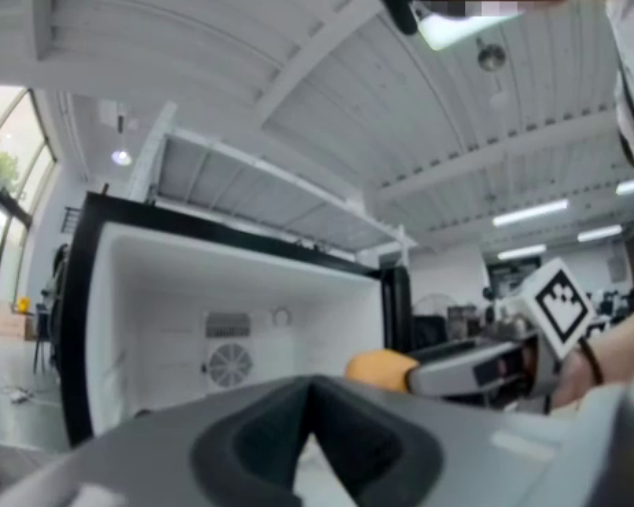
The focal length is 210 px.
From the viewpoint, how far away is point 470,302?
4.01 metres

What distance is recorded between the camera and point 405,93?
4.816 feet

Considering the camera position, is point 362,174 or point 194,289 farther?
point 362,174

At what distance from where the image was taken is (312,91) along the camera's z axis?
4.841 ft

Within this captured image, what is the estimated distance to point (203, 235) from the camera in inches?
6.48

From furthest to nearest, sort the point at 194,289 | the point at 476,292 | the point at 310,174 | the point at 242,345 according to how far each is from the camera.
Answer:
the point at 476,292 > the point at 310,174 > the point at 242,345 > the point at 194,289

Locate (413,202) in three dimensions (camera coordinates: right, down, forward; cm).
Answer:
(150.9, -81.9, 307.9)

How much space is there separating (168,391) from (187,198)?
1167 millimetres

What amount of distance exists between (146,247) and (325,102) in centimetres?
194.7

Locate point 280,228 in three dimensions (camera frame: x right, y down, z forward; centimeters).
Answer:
(-28.6, -20.3, 161.9)

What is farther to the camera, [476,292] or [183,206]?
[476,292]

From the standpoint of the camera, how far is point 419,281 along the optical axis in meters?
4.89

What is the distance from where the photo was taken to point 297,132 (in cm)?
188.6

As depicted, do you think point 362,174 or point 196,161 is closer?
point 196,161

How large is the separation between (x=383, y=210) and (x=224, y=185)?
263.1 cm

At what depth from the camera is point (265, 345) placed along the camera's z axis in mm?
390

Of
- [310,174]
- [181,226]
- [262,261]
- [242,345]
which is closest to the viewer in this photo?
[181,226]

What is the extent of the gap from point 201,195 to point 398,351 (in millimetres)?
1248

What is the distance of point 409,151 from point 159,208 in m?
2.55

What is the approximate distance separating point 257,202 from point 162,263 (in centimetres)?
112.0

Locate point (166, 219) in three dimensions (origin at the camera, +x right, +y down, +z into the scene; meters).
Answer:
(-0.120, -0.029, 0.144)

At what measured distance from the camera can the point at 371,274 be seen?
0.35 m

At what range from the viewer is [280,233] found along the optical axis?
5.470 feet
